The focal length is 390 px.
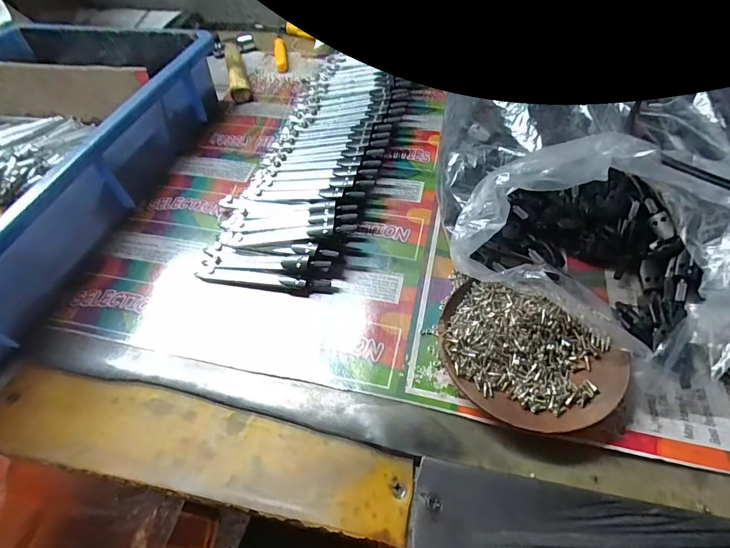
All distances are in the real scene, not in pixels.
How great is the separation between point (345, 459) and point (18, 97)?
0.501m

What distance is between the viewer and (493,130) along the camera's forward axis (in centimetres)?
35.2

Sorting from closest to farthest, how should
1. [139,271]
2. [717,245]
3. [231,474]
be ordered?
[231,474] → [717,245] → [139,271]

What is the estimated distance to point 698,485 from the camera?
21.7 cm

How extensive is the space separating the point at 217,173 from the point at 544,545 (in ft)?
1.310

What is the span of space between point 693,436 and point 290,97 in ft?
1.630

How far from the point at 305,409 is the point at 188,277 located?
15.5 centimetres

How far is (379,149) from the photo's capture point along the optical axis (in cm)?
35.9

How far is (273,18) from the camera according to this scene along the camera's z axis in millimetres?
596

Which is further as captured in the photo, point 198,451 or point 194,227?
point 194,227

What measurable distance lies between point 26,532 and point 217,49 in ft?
2.056

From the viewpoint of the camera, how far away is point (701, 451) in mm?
224

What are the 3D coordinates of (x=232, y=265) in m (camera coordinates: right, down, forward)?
(-0.110, -0.007, 0.321)

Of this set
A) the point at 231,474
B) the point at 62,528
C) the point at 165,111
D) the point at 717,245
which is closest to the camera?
the point at 231,474

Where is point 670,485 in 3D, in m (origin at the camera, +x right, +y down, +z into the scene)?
(0.172, 0.119, 0.218)

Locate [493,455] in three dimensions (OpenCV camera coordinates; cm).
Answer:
(7.7, 10.8, 23.2)

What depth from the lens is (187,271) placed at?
0.325 metres

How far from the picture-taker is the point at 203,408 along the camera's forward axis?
0.849 feet

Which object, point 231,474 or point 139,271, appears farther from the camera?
point 139,271

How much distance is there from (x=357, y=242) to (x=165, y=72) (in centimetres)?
25.8

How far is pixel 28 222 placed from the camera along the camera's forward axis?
0.898ft

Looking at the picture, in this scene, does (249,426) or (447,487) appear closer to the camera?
(447,487)

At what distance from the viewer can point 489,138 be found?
0.352 m
